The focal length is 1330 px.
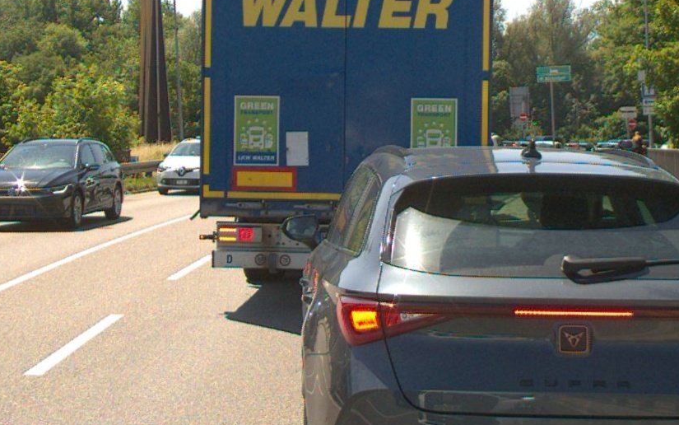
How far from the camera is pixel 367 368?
14.7ft

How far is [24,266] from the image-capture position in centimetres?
1576

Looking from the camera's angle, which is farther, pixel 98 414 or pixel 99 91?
pixel 99 91

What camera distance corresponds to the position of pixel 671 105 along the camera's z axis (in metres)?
47.5

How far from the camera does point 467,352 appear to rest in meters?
4.29

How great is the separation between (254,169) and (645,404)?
25.2 ft

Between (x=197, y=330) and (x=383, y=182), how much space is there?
5591mm

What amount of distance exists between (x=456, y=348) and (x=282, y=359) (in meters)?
5.05

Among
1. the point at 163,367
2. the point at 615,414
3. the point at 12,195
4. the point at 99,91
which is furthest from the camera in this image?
the point at 99,91

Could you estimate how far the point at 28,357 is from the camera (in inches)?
364

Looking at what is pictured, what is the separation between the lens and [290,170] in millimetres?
11676

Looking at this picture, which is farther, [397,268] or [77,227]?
[77,227]

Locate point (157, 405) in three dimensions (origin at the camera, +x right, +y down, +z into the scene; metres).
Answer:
(-1.04, 1.05, 7.63)

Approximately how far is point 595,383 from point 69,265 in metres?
12.3

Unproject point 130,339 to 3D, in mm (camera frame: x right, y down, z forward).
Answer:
(-1590, 919, 10125)

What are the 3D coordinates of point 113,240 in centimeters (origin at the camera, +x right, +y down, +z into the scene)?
(-337, 40, 1978)

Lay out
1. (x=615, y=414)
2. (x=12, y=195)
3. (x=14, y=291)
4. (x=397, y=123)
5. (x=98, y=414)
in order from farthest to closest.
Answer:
1. (x=12, y=195)
2. (x=14, y=291)
3. (x=397, y=123)
4. (x=98, y=414)
5. (x=615, y=414)

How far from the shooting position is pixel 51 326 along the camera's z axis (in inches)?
427

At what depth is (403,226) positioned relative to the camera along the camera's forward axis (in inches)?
183

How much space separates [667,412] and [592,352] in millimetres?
290

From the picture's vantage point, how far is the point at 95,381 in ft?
27.1

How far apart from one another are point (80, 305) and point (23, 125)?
102ft

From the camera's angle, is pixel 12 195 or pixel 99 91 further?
pixel 99 91
